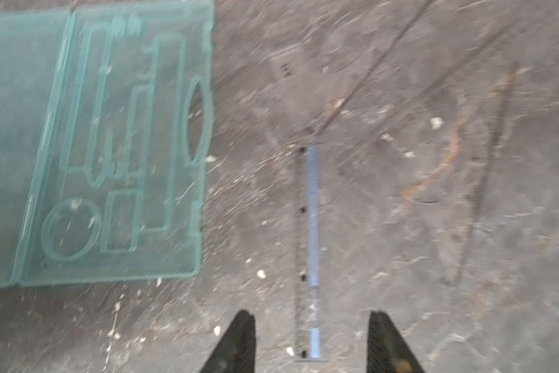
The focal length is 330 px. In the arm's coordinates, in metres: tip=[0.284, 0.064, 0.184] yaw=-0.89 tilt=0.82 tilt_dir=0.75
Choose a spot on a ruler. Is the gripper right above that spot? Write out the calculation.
Ruler: at (308, 352)
Where the gripper would land: (332, 290)
Gap right in the picture ≈ -0.018 m
Gap up in the picture ≈ -0.040 m
Picture right, in the arm's axes = (cos(yaw), sin(yaw)) = (cos(-0.89), sin(-0.89)) = (0.629, -0.777)
Picture up, in the arm's axes = (-sin(yaw), cos(yaw)) = (0.777, 0.629)
Move = gap right · picture right + gap up · picture up = -0.018 · (0.629, -0.777) + (-0.040) · (0.777, 0.629) = (-0.042, -0.011) m
Target = tip + move = (0.284, 0.064) + (-0.042, -0.011) = (0.242, 0.053) m
Length of the move = √((-0.042)² + (-0.011)²) = 0.043 m
Lined up (within 0.02 m)? 0.043 ≥ 0.02, so no
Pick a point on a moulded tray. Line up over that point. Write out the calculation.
Moulded tray: at (43, 166)
Where the gripper would land: (332, 290)
Gap right in the picture ≈ -0.266 m
Gap up in the picture ≈ 0.096 m
Picture right, in the arm's axes = (cos(yaw), sin(yaw)) = (cos(-0.89), sin(-0.89)) = (0.629, -0.777)
Picture up, in the arm's axes = (-sin(yaw), cos(yaw)) = (0.777, 0.629)
Move = gap right · picture right + gap up · picture up = -0.266 · (0.629, -0.777) + 0.096 · (0.777, 0.629) = (-0.093, 0.267) m
Target = tip + move = (0.284, 0.064) + (-0.093, 0.267) = (0.191, 0.331) m
Length of the move = √((-0.093)² + 0.267²) = 0.283 m
Lined up already (within 0.02 m)? 0.283 ≥ 0.02, so no
